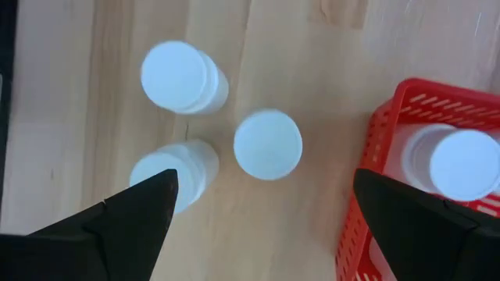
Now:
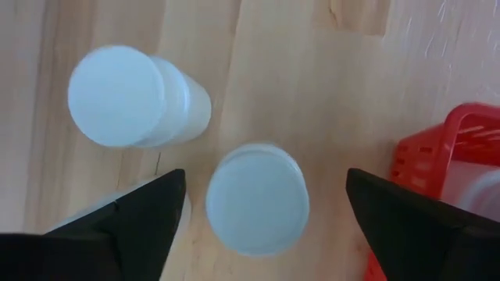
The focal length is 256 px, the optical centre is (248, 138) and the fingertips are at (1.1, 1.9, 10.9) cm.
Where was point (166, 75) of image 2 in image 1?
[206, 62]
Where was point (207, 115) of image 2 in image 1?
[226, 92]
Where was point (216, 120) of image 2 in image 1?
[232, 97]
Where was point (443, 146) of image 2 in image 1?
[393, 109]
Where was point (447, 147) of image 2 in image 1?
[395, 111]
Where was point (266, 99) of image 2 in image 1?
[271, 79]
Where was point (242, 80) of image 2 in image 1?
[252, 64]
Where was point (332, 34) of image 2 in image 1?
[322, 28]
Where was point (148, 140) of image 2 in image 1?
[191, 107]
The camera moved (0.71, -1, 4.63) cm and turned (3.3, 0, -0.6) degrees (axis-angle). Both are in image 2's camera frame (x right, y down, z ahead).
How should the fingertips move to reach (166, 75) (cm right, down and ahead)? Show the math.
Match in image 1: (206, 62)
Lens distortion: small
Without the rotation = (206, 62) rotated by (-3.3, 0, 0.6) degrees = (207, 77)
Disparity in x = 207 - 166 = 41 px
Pixels from centre = 207 - 248 = -41 px
Depth = (focal length × move right - pixels from centre × move ahead) / disparity = (256 × 0.71 - (-41) × 4.63) / 41 = (181.76 - (-189.83)) / 41 = 371.59 / 41 = 9.1 cm
Right of the camera = (x - centre x) × depth / focal length = (166 - 248) × 9.1 / 256 = -2.9 cm
Down from the camera = (y - centre y) × depth / focal length = (75 - 138) × 9.1 / 256 = -2.2 cm
From the fingertips = (right, down, depth) - fingertips = (-2.9, -2.2, 9.1) - (1.1, 1.9, 10.9) = (-4.0, -4.1, -1.8) cm
Between the fingers? no
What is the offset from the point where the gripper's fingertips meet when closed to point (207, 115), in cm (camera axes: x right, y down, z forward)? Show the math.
Match in image 1: (226, 92)
Lens distortion: small
Without the rotation = (226, 92) rotated by (-3.3, 0, 0.6) degrees = (227, 107)
Disparity in x = 227 - 207 = 20 px
Pixels from centre = 227 - 248 = -21 px
Depth = (focal length × move right - pixels from centre × move ahead) / disparity = (256 × 0.71 - (-21) × 4.63) / 20 = (181.76 - (-97.23)) / 20 = 278.99 / 20 = 13.9 cm
Right of the camera = (x - centre x) × depth / focal length = (207 - 248) × 13.9 / 256 = -2.2 cm
Down from the camera = (y - centre y) × depth / focal length = (115 - 138) × 13.9 / 256 = -1.2 cm
From the fingertips = (right, down, depth) - fingertips = (-2.2, -1.2, 13.9) - (1.1, 1.9, 10.9) = (-3.3, -3.1, 3.0) cm
Between the fingers? no
